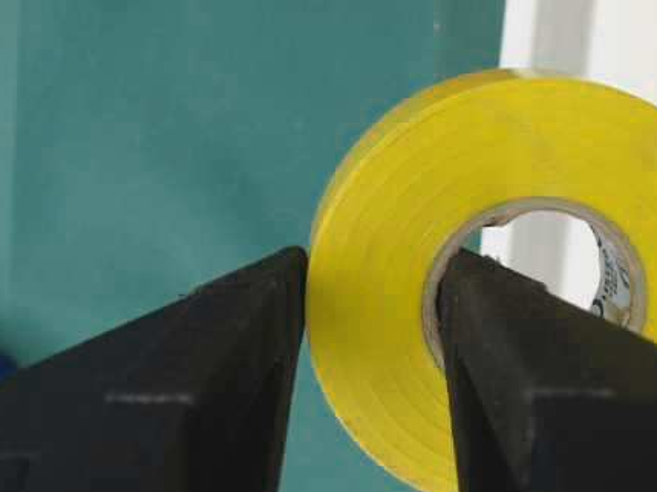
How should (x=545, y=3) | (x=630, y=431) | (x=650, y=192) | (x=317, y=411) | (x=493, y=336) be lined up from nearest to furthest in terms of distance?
(x=630, y=431), (x=493, y=336), (x=650, y=192), (x=545, y=3), (x=317, y=411)

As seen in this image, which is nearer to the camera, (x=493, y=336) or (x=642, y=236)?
(x=493, y=336)

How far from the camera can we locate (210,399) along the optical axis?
0.096 m

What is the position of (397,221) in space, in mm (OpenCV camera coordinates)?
(10, -3, 141)

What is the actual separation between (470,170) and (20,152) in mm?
238

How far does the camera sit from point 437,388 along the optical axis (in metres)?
0.150

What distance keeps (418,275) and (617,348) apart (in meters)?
0.047

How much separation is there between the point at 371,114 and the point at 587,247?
93 mm

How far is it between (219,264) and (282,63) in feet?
0.242

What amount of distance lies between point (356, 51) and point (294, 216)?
0.062m

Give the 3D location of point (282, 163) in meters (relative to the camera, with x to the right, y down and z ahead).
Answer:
(-0.016, -0.029, 0.348)

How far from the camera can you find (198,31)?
337 mm

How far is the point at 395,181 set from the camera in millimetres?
139

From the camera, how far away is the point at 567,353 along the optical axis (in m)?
0.098

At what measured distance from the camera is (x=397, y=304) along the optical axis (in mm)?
145

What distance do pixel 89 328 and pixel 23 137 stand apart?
0.230 ft

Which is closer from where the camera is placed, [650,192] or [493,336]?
[493,336]

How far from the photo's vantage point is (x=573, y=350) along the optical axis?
0.326ft

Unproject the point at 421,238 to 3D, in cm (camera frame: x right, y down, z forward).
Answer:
(1.3, -0.1, 14.2)

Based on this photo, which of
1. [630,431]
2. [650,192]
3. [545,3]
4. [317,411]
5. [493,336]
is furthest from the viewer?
[317,411]

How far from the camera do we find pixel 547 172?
0.140 meters

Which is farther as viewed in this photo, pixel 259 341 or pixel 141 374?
pixel 259 341

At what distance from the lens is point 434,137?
5.42 inches
